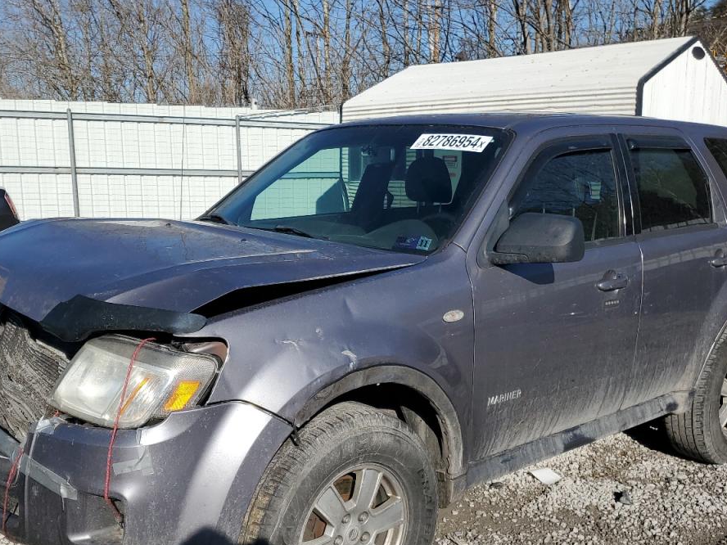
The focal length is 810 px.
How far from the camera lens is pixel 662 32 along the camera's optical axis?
25518mm

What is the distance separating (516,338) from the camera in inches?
129

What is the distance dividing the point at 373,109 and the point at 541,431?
41.3 ft

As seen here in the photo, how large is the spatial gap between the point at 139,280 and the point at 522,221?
152 centimetres

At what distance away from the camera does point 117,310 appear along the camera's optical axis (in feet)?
7.75

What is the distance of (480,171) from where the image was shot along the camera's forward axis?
3.48m

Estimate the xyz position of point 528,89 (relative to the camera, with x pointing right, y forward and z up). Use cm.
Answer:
(265, 1346, 294)

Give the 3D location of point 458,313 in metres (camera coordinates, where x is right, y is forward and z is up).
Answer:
(0.35, 3.06, -0.16)

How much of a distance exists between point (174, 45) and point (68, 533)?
25.3m

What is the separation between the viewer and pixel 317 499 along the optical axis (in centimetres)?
265

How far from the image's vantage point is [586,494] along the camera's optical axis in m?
4.27

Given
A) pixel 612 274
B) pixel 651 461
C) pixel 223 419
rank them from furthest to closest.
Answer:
pixel 651 461
pixel 612 274
pixel 223 419

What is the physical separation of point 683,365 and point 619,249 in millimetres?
870

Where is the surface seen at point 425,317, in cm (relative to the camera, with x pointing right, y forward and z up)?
(22, 294, -17)

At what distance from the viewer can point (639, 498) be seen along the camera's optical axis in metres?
4.24

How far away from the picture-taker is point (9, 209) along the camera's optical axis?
11.3 meters

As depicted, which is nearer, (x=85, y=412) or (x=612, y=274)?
(x=85, y=412)

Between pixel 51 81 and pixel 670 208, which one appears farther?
pixel 51 81

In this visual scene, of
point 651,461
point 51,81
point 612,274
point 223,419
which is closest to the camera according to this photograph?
point 223,419

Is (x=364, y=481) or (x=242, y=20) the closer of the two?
(x=364, y=481)

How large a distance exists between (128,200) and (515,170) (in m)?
14.6

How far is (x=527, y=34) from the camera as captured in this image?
24841 mm

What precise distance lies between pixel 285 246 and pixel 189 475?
1106mm
